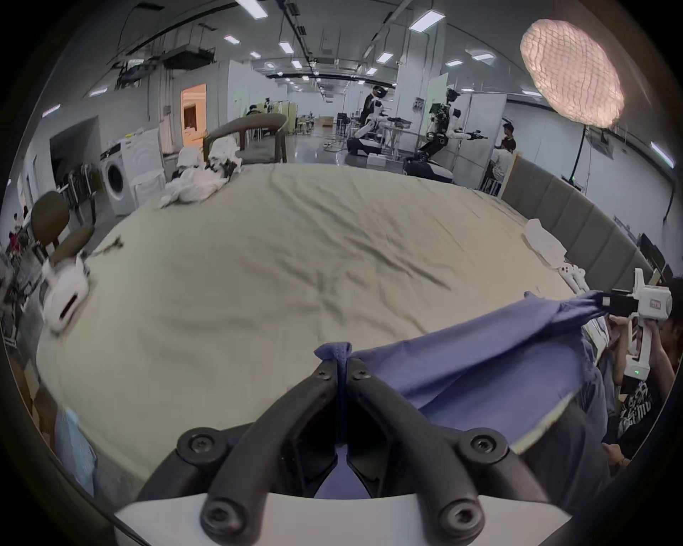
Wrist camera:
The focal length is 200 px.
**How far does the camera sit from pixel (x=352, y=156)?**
It's 3576 mm away.

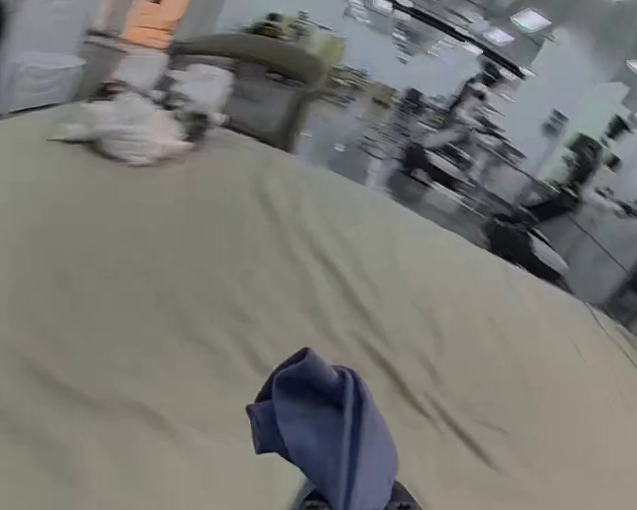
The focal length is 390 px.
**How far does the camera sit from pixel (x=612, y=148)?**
It's 2306 mm away.

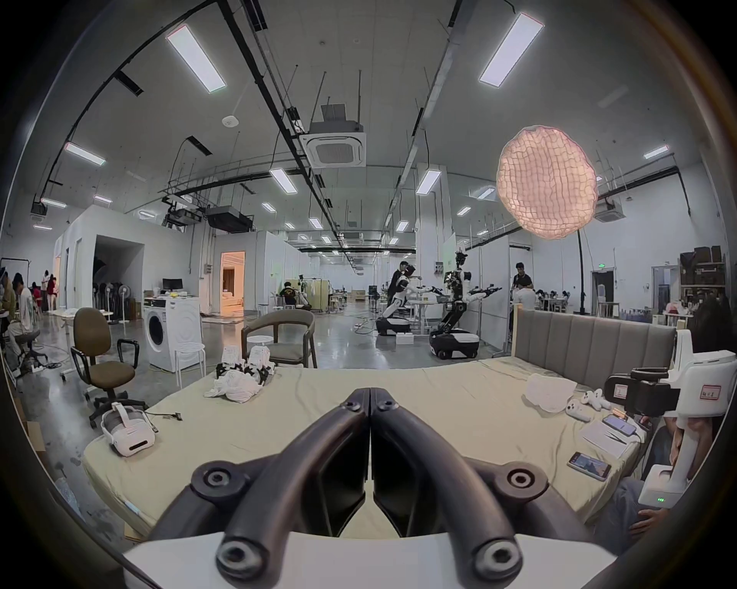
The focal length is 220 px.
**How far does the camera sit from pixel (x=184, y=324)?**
It's 1905 mm away.

